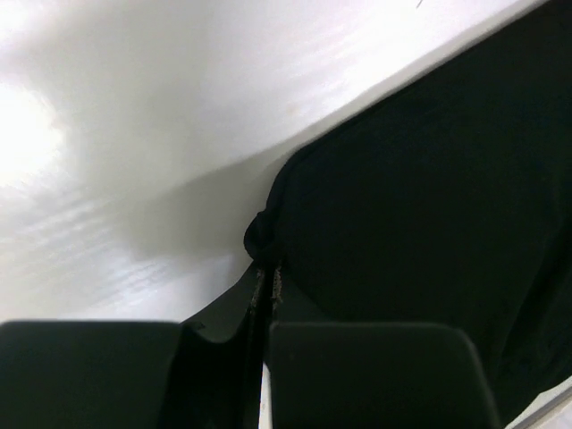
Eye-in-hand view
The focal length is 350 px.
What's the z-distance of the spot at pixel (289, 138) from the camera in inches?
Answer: 5.6
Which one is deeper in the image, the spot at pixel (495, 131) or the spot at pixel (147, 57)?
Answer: spot at pixel (495, 131)
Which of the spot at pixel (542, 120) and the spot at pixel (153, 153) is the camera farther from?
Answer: spot at pixel (542, 120)
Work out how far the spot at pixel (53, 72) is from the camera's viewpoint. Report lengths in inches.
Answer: 4.2
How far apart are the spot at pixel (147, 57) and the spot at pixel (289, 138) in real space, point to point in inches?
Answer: 2.3
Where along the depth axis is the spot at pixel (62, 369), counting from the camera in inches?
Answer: 1.2
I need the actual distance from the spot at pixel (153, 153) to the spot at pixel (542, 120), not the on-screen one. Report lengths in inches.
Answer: 7.8
